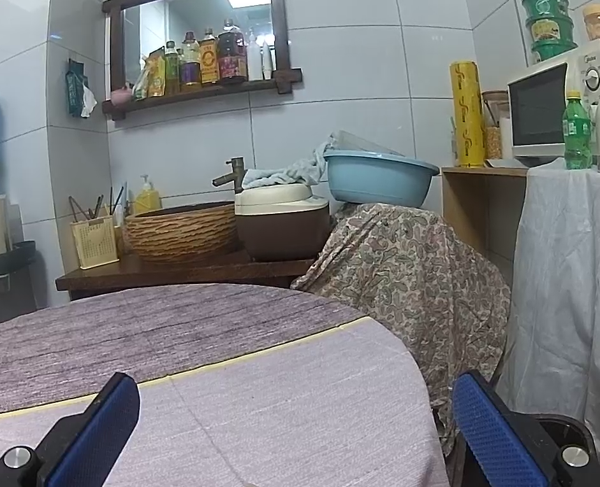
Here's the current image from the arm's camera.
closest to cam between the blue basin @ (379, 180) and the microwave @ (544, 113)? The microwave.
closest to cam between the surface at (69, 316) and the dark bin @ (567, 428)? The dark bin @ (567, 428).
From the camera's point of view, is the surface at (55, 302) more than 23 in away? Yes.
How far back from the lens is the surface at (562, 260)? 592 mm.
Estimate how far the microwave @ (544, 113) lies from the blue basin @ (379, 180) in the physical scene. 479 mm.
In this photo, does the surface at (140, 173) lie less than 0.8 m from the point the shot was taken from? No.
